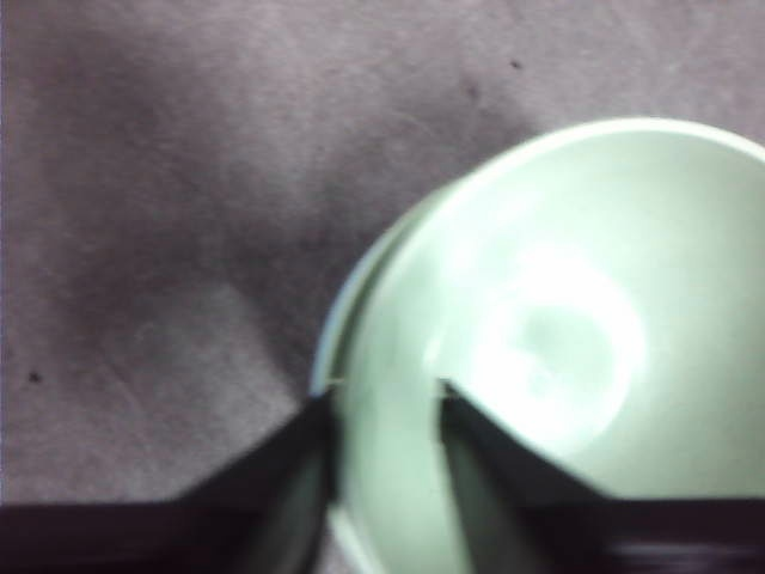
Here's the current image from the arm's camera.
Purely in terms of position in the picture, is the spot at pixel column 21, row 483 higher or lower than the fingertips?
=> Lower.
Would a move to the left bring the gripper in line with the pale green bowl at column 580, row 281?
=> No.
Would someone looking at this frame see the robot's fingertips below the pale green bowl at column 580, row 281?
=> Yes.
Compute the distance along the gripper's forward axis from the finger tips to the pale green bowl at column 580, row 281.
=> 6.4 centimetres.
